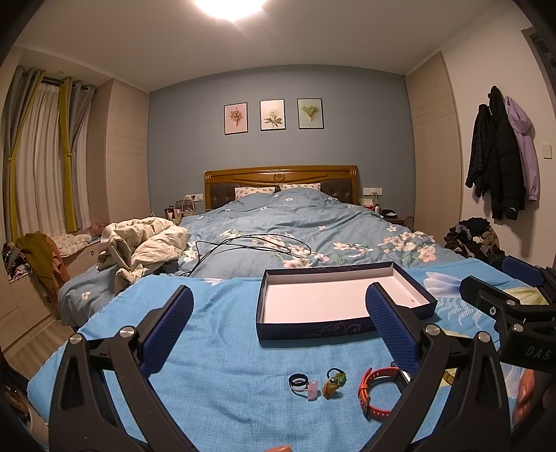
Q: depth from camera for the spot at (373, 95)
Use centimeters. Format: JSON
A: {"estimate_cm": 216.3}
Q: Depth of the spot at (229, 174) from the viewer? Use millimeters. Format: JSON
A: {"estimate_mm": 2440}
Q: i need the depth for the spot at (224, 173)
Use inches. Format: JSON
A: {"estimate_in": 96.3}
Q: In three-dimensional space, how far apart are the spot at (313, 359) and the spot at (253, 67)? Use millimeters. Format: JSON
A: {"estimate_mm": 2954}
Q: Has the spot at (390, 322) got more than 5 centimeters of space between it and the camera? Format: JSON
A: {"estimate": true}
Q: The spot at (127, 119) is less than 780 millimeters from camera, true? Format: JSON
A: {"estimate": false}
